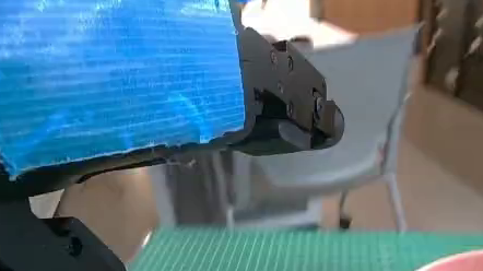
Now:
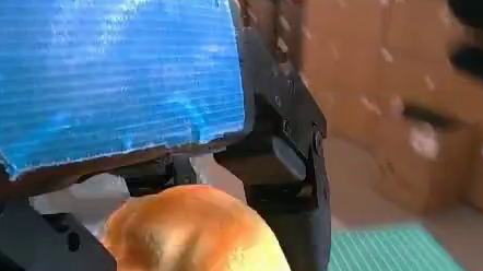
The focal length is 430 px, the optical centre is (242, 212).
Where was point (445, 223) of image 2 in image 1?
out of view
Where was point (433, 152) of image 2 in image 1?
out of view
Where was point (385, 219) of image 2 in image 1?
out of view
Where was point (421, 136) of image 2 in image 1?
out of view
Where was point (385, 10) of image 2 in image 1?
out of view
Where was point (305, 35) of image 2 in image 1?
out of view
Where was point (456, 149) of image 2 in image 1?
out of view
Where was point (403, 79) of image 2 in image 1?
out of view
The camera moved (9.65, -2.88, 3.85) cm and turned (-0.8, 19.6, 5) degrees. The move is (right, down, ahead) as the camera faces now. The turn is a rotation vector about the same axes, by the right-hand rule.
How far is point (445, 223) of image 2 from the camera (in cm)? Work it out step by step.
Same point in image 1: out of view, so can't triangulate
Estimated depth ~ 173.0 cm
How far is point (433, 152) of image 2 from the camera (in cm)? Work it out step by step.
Same point in image 1: out of view, so can't triangulate
Estimated depth ~ 163.8 cm
